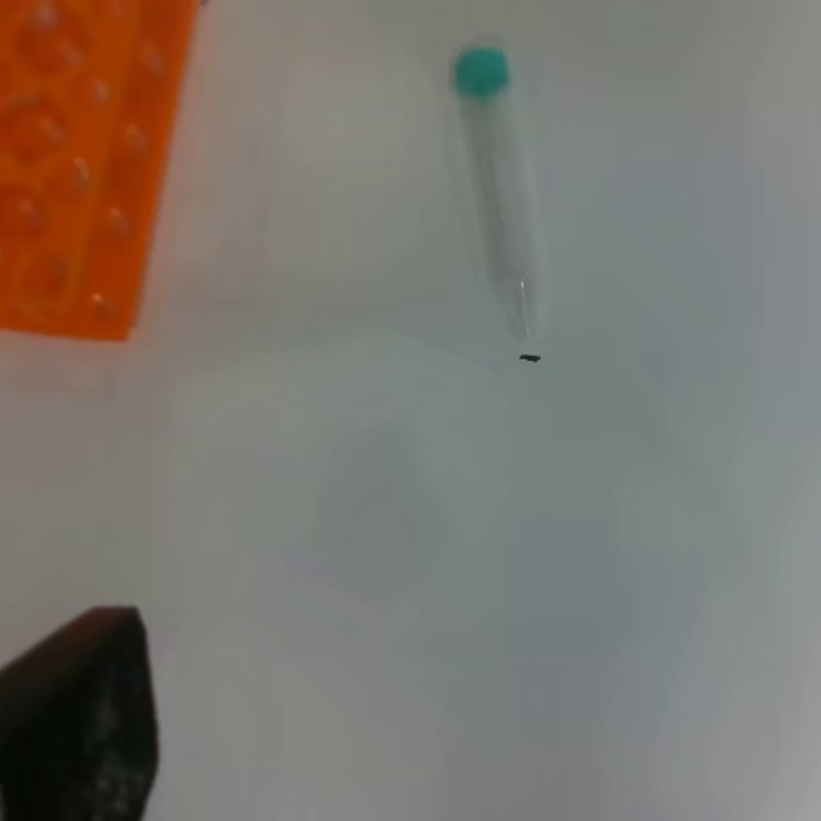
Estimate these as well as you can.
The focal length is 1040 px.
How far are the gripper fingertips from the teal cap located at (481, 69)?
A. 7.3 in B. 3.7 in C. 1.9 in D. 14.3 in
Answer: D. 14.3 in
